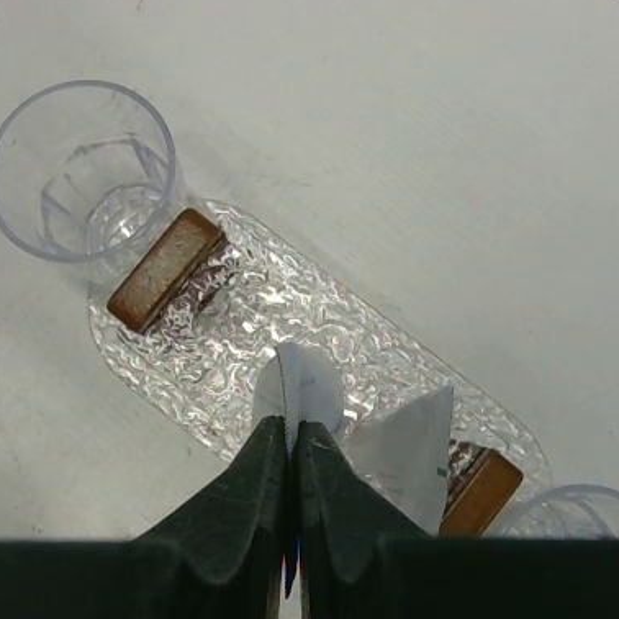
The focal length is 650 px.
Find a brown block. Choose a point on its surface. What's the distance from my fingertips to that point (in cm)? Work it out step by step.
Where the fingertips would meet: pixel (290, 436), depth ≈ 14.9 cm
Brown block: pixel (192, 238), depth ≈ 28.5 cm
Ahead = object depth - fingertip depth = 28.5 - 14.9 = 13.6 cm
Right of the fingertips ≈ -4.6 cm
Down from the fingertips ≈ -7.0 cm
Total distance = sqrt(ahead^2 + right^2 + down^2) = sqrt(13.6^2 + (-4.6)^2 + (-7.0)^2) = 16.0 cm
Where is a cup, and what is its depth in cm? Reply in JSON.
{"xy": [82, 180], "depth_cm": 33.6}
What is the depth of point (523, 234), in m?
0.37
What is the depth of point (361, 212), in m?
0.37
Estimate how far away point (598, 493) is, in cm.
35.9
